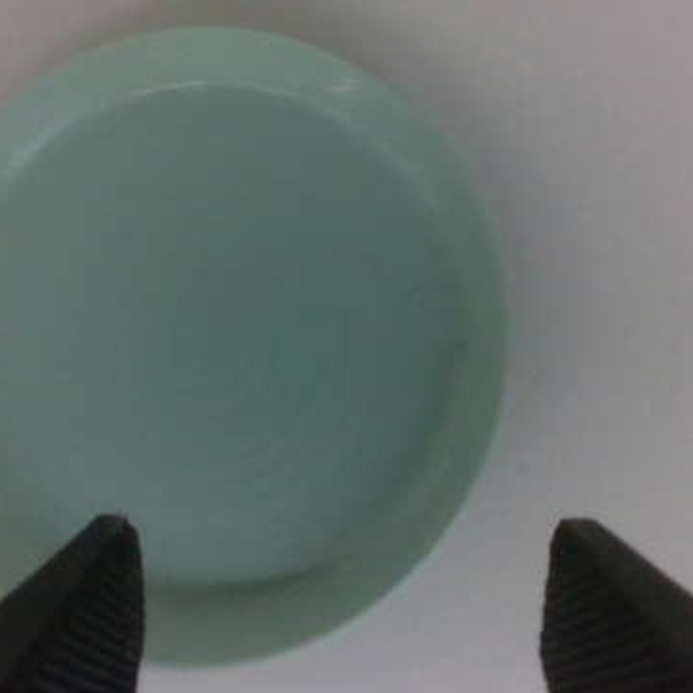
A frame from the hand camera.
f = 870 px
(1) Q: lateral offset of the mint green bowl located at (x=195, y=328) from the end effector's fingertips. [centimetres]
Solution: Left 3.9 centimetres.
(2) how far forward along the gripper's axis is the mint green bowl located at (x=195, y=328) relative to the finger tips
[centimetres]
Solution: 16.0 centimetres.
